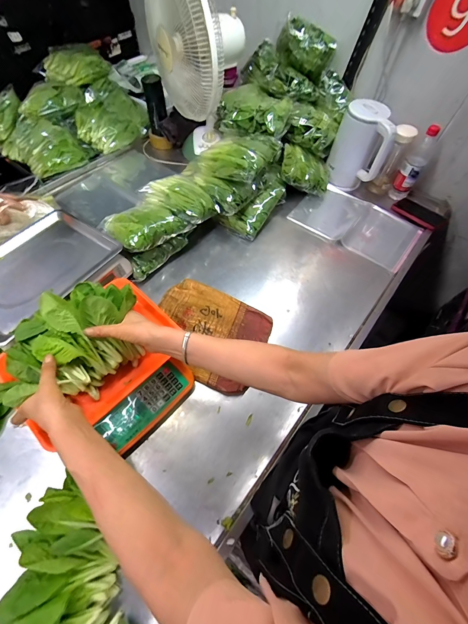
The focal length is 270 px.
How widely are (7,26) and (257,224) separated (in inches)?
45.96

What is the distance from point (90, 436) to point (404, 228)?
3.434 feet

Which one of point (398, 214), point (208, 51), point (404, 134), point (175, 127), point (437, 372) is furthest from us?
point (175, 127)

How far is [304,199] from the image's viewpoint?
97.5cm

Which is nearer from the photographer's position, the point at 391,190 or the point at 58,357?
the point at 58,357

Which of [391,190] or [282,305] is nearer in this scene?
[282,305]

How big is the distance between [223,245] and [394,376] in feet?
2.34

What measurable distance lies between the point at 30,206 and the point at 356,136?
0.99 metres

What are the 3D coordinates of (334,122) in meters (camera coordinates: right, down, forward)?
(0.335, -0.631, 0.915)

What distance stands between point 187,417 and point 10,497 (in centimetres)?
34.2

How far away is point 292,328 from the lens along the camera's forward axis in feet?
2.35

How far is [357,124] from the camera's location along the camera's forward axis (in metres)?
0.82

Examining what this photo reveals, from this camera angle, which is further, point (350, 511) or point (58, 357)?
point (58, 357)

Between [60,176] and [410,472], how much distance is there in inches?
46.93

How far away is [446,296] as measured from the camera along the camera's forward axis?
3.780ft

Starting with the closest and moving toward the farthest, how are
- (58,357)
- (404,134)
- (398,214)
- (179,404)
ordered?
1. (58,357)
2. (179,404)
3. (404,134)
4. (398,214)

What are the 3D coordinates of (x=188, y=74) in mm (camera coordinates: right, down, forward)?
(-127, -665, 769)

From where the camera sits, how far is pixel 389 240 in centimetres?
96.7

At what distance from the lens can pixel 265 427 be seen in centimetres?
59.7

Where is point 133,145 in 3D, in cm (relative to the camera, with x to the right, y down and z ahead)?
(-38.5, -63.8, 105.4)

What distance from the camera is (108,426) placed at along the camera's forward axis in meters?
0.51

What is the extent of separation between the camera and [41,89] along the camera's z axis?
3.060 feet

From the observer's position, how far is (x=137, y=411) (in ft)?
1.79
